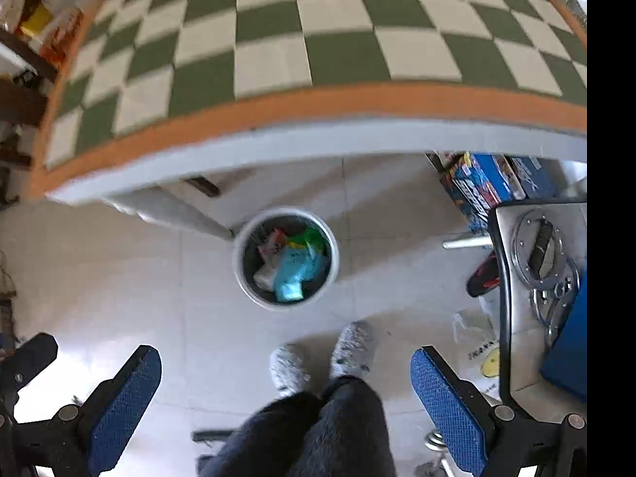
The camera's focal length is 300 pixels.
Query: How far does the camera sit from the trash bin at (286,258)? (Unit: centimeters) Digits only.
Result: 70.6
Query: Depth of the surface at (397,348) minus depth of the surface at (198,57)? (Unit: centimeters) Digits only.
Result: 57.9
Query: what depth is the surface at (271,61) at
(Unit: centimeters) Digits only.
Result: 25.7
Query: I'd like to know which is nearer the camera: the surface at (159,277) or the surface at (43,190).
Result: surface at (43,190)
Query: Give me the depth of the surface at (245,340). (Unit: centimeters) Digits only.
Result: 93.5
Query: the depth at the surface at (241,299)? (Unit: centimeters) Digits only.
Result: 95.8
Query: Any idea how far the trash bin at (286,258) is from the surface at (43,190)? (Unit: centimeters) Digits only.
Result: 53.2
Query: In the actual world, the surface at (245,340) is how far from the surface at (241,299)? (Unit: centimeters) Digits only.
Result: 13.7
